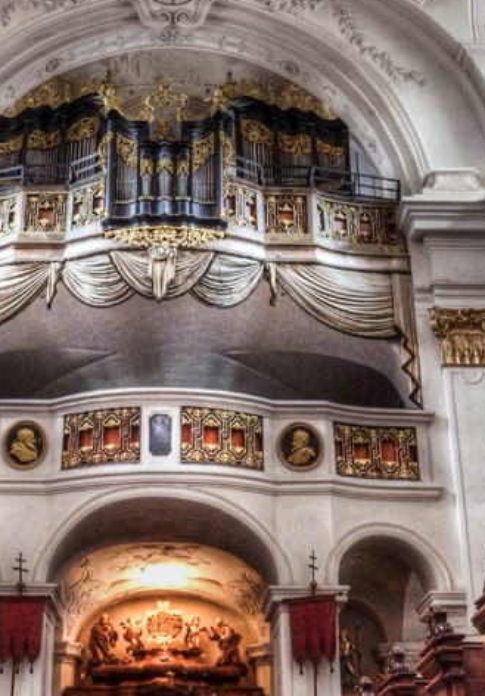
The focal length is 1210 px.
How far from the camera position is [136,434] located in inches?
562

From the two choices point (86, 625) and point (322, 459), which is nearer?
point (322, 459)

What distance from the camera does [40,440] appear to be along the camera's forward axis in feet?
47.4

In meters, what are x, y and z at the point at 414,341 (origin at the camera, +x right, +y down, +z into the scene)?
(2.09, -0.09, 14.95)

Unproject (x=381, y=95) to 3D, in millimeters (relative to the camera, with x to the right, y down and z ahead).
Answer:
(1798, -3279, 15662)

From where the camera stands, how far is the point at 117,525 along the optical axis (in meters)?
15.6

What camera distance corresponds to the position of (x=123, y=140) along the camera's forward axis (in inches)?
617

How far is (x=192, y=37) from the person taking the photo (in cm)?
1640

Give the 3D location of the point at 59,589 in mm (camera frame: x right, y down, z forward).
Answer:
(-2291, 2997, 15378)

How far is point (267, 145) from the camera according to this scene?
17.3 m

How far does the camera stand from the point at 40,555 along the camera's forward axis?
13.9 meters

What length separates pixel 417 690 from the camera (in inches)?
224

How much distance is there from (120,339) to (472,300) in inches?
196

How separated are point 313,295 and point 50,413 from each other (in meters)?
3.58

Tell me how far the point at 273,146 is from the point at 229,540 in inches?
220

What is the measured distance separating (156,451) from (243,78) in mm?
6786

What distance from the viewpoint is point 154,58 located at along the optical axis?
18110 mm

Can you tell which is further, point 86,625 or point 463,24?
point 86,625

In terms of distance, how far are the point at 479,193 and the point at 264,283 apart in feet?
9.66

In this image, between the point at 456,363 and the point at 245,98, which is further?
the point at 245,98

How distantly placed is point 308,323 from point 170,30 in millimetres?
4411
